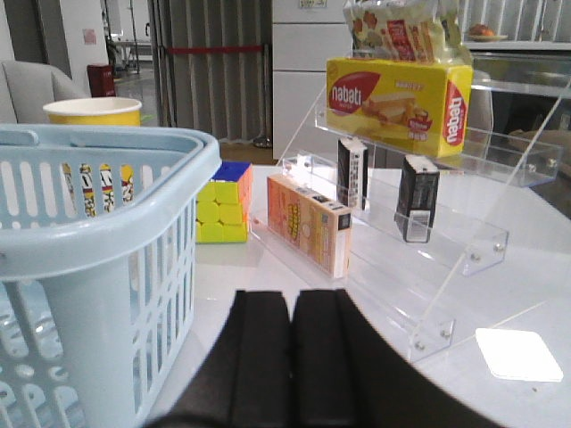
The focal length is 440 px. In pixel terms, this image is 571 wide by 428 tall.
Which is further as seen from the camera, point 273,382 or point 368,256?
point 368,256

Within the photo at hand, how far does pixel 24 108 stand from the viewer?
5.272ft

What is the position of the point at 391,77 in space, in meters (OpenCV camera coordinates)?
(0.118, -0.137, 0.479)

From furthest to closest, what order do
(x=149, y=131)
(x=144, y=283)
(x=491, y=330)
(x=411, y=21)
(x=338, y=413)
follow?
(x=411, y=21) → (x=491, y=330) → (x=149, y=131) → (x=144, y=283) → (x=338, y=413)

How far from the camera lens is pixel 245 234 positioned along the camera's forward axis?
1.914 ft

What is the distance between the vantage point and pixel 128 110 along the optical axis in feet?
1.802

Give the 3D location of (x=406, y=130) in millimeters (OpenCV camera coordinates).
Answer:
(134, -79, 477)

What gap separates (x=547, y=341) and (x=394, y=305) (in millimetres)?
139

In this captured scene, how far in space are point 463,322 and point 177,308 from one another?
0.909 ft

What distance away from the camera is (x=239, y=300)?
106 mm

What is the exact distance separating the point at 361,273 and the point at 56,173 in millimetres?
338

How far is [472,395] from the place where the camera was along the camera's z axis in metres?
0.349

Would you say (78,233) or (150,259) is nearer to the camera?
(78,233)

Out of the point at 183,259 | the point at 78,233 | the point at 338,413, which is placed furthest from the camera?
the point at 183,259

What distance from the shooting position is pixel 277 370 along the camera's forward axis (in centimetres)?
8.2

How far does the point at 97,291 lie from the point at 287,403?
170 mm

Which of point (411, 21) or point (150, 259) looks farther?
point (411, 21)

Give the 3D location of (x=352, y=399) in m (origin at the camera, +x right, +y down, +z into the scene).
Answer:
(0.012, 0.034, 0.078)

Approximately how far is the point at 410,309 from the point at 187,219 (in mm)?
256

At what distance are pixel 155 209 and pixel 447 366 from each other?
291mm

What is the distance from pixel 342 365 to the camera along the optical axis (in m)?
0.086

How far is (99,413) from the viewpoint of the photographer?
262 millimetres

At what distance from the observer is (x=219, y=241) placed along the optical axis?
58.5cm
